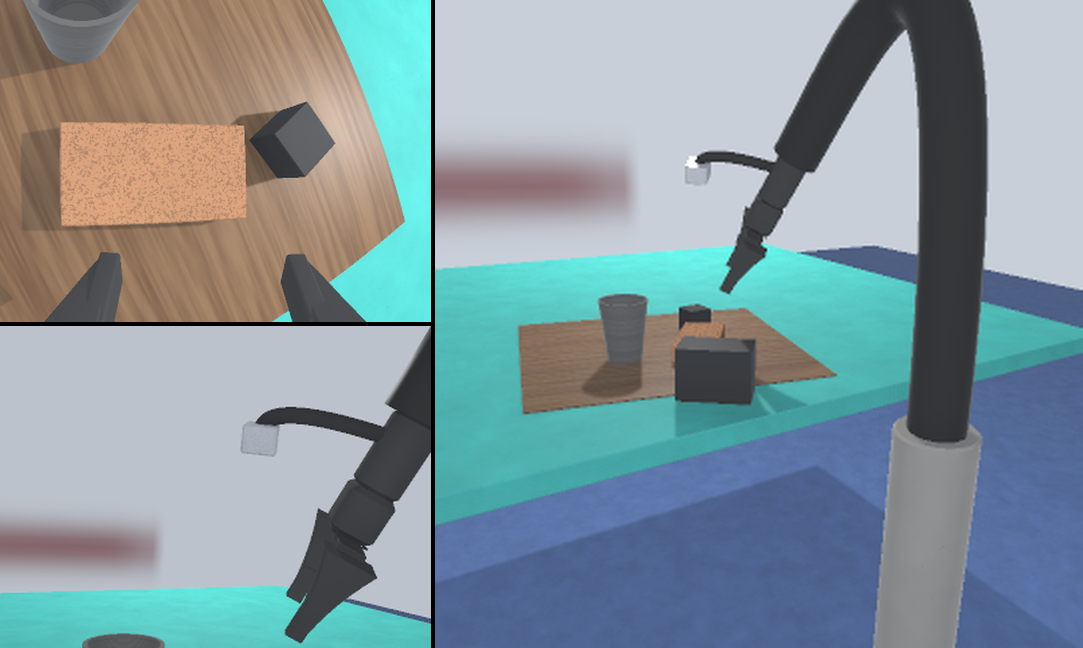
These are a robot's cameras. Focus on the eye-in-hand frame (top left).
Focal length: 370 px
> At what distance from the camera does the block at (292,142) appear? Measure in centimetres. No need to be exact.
25
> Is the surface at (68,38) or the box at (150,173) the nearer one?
surface at (68,38)
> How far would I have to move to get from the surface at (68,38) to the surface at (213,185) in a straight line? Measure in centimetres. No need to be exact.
13
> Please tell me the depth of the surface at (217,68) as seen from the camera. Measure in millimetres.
276
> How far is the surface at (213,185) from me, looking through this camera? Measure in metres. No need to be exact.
0.24
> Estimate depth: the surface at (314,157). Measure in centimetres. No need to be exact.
26
